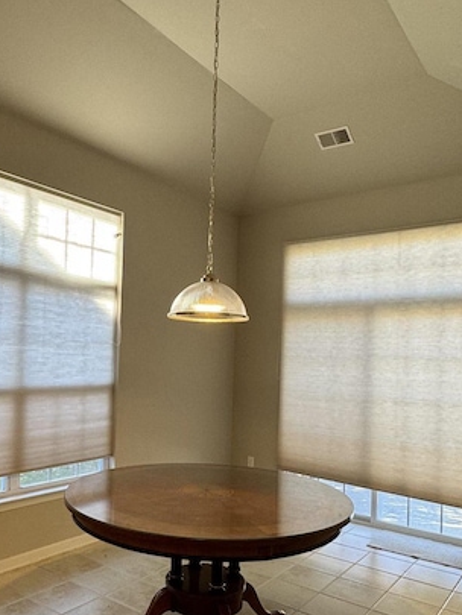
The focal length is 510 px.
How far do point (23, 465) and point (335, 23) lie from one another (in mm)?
3435

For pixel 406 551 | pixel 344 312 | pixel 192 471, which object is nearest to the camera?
pixel 192 471

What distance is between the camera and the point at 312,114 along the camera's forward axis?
430 cm

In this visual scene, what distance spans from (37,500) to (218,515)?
1895mm

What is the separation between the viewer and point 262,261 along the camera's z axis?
5467 mm

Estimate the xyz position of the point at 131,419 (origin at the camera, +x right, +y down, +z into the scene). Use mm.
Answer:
(-874, 987, 4179)

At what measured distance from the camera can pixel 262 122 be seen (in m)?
4.45

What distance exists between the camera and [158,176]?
459 cm

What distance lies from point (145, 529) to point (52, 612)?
1.36m

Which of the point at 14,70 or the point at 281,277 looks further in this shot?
the point at 281,277

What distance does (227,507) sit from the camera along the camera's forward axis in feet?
7.32

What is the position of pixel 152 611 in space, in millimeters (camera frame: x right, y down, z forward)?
(-403, 1546, 2384)

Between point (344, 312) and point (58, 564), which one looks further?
point (344, 312)

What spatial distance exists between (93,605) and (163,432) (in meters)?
1.87

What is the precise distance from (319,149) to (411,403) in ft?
7.58

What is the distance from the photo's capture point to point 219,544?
1.80 m

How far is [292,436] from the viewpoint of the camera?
5011 millimetres

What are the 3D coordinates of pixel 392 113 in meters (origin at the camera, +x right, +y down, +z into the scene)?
(1.17, -1.42, 4.12)

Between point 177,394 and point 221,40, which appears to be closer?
point 221,40

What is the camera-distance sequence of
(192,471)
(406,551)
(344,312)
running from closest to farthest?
(192,471), (406,551), (344,312)

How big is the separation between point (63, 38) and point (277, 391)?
358 cm

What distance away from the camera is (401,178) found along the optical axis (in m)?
4.72

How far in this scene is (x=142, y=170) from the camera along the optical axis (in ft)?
14.6
